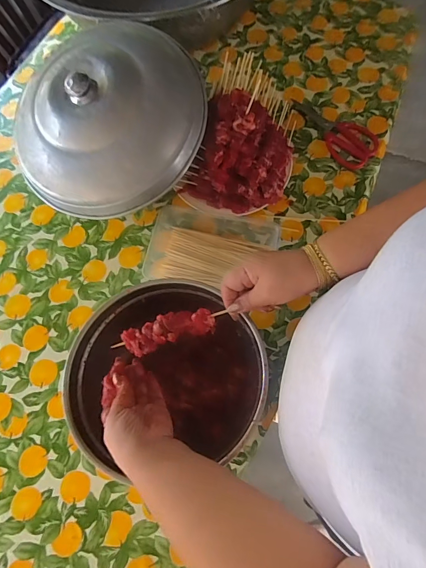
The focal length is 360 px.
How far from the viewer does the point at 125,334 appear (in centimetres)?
46.0

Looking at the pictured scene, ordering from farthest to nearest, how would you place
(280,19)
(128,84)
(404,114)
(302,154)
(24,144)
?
(404,114) → (280,19) → (302,154) → (24,144) → (128,84)

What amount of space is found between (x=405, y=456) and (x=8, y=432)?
0.663 metres

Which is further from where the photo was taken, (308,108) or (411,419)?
(308,108)

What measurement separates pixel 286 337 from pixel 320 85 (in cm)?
60.8

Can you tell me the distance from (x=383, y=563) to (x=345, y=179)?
0.702 m

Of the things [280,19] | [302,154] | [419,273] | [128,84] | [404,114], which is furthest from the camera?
[404,114]

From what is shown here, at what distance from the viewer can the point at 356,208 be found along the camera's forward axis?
712 mm

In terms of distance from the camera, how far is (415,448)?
17.1 cm

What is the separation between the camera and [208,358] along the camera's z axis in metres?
0.604

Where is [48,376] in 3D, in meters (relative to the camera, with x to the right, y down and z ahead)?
(-0.291, 0.166, 0.659)

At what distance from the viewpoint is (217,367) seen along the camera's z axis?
1.960ft

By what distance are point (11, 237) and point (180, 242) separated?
1.140ft

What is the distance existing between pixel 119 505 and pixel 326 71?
995 mm

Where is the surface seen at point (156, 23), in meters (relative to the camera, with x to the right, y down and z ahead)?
(-0.104, -0.499, 0.713)

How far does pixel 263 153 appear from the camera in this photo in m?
0.697

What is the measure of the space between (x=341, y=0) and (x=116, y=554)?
1.320 m

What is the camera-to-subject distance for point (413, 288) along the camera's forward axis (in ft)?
0.711

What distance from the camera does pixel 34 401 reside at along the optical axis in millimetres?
647

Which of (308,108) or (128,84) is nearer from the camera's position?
(128,84)

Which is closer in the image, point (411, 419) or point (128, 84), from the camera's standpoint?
point (411, 419)

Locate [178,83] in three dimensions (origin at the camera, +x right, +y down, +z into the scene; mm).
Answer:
(-57, -345, 633)

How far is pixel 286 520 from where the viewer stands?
0.326 metres
